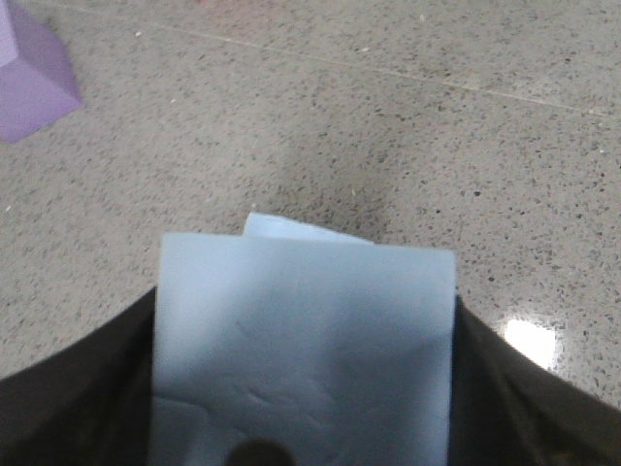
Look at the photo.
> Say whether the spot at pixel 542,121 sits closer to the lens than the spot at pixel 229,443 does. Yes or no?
no
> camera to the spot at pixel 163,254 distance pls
0.096 m
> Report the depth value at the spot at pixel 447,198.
0.268 m
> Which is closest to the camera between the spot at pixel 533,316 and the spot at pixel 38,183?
the spot at pixel 533,316
